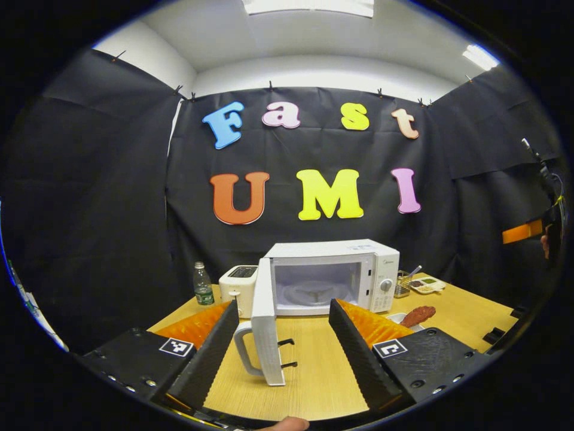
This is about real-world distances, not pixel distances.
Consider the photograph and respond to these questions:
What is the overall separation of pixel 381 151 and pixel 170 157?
1.276 meters

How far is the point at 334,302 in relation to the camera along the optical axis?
140mm

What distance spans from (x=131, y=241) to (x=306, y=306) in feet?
2.777

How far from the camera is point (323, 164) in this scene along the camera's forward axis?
39.02 inches

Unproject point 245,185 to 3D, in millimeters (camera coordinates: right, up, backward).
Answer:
(-221, 179, -986)

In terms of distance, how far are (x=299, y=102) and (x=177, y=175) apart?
2.997 feet

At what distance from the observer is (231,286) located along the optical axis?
51.0cm

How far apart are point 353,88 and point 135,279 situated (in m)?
1.914

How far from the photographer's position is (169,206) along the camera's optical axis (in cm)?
95.5

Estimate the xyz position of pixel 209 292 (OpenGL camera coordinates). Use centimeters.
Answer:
(-24.3, -27.2, -51.8)

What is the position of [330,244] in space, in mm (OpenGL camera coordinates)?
(166, -124, -699)

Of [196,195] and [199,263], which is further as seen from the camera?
[196,195]

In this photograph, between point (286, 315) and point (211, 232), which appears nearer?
point (286, 315)

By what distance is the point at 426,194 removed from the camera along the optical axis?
3.068ft

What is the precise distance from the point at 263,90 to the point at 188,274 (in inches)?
55.57

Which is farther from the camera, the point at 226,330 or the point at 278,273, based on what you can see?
the point at 278,273

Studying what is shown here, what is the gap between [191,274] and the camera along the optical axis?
0.951 m

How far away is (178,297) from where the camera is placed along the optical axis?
35.93 inches

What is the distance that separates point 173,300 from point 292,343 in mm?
870

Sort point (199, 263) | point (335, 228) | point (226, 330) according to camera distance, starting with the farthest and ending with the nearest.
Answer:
1. point (335, 228)
2. point (199, 263)
3. point (226, 330)

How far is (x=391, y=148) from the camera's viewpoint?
0.960m

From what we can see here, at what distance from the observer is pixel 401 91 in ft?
3.397

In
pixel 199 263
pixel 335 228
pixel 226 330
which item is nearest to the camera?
pixel 226 330
